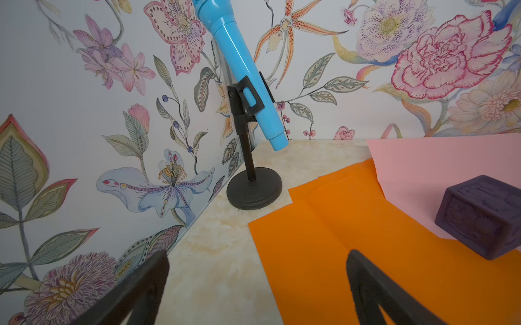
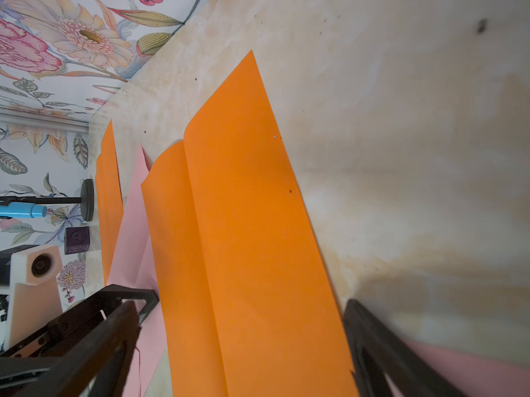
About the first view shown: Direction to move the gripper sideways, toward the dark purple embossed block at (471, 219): right.
